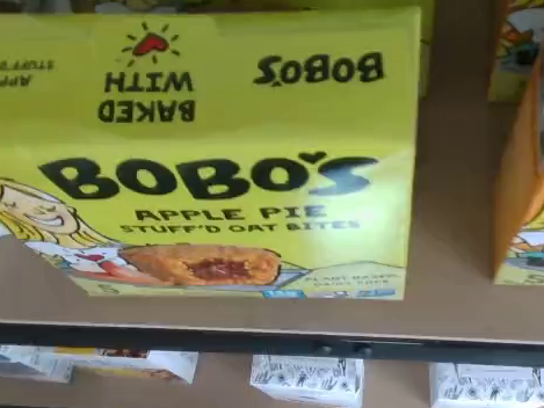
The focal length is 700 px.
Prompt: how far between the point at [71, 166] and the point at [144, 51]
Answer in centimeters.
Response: 4.2 centimetres.

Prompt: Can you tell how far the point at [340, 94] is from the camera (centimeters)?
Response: 20.2 centimetres.

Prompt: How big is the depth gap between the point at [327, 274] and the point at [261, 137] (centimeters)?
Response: 9.6 centimetres.

